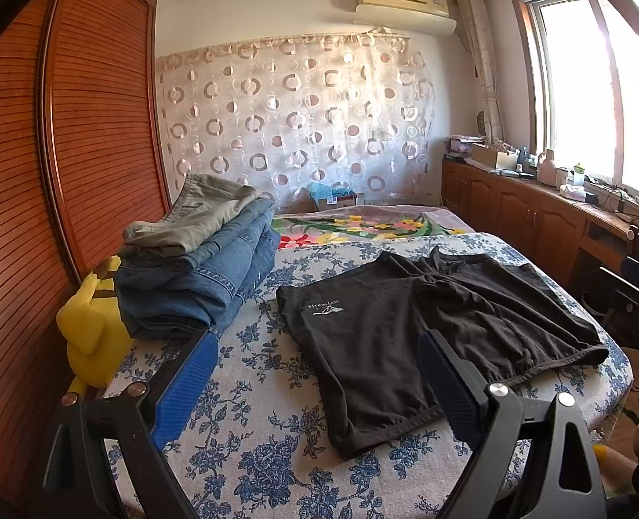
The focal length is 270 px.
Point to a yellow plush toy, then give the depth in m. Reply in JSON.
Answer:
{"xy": [90, 327], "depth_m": 0.428}

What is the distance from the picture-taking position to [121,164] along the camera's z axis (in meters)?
0.803

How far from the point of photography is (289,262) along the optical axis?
19.01 inches

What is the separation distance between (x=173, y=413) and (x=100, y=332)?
57.6 cm

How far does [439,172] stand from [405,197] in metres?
0.405

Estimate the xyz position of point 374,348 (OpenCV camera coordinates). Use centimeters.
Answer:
(5.9, 9.5, 27.8)

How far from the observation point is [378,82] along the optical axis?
1.820 meters

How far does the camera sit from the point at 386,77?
1.800 m

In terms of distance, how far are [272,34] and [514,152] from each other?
203.8 centimetres

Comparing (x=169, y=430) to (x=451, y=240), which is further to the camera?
(x=451, y=240)

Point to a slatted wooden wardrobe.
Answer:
(59, 164)

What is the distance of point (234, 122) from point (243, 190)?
1.811m

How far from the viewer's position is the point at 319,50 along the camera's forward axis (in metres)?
1.674

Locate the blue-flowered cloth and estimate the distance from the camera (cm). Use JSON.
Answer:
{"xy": [252, 441], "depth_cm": 19.2}

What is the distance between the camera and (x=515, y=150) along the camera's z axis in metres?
1.489

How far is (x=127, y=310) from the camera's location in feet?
0.870

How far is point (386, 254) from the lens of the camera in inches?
17.61

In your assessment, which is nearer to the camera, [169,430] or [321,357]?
[169,430]

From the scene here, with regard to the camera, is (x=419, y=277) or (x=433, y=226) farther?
(x=433, y=226)

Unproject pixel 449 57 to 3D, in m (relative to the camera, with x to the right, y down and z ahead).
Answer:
(1.164, -1.802, 1.714)
